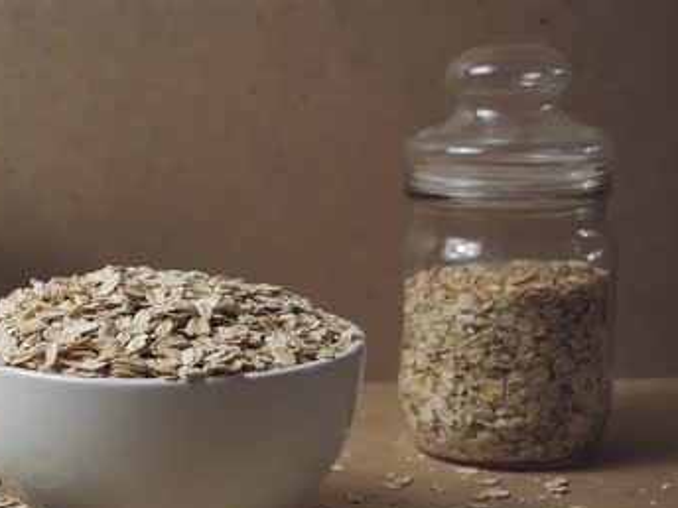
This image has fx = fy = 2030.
- Please estimate the real-world length of the glass jar located at [509, 270], taking its longest visible dimension. Roughly is fine.
- In the real world, the longest dimension of the glass jar located at [509, 270] is about 161 millimeters.
- Let me check the distance from the oats inside glass jar located at [507, 361] to the white ceramic bowl located at [162, 457]. Roughly is fine.
- The Euclidean distance from the oats inside glass jar located at [507, 361] to the white ceramic bowl located at [162, 457] measures 182 millimeters.
- Any idea how wide the oats inside glass jar located at [507, 361] is? Roughly is fine.
- Width-wise, the oats inside glass jar located at [507, 361] comes in at 82 millimeters.
- I need to know which is nearer the camera, the white ceramic bowl located at [162, 457] or the oats inside glass jar located at [507, 361].
- In the comparison between the white ceramic bowl located at [162, 457] and the oats inside glass jar located at [507, 361], the closer to the camera is the white ceramic bowl.
